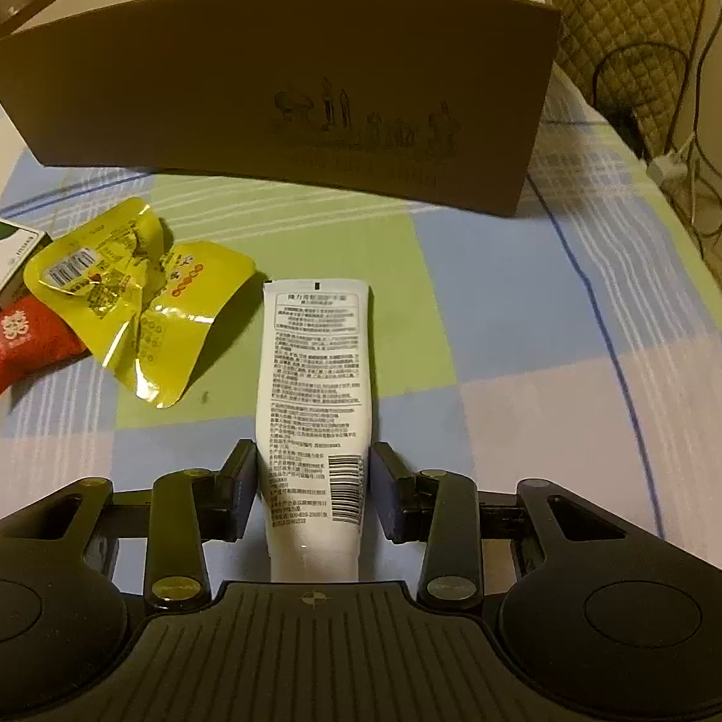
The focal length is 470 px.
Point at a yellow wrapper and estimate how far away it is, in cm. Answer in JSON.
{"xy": [142, 304], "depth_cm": 20.0}
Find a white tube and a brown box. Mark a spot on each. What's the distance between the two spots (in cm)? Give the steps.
White tube: at (312, 414), depth ≈ 15.0 cm
Brown box: at (361, 49), depth ≈ 16.4 cm
Difference in the image plane ≈ 14.3 cm
Depth difference = 16.4 - 15.0 = 1.4 cm
Straight-line distance = √(difference in the image plane² + depth difference²) = √(14.3² + 1.4²) = 14.4 cm
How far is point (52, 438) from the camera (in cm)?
19.4
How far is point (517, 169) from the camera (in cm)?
19.3
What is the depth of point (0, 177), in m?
0.316
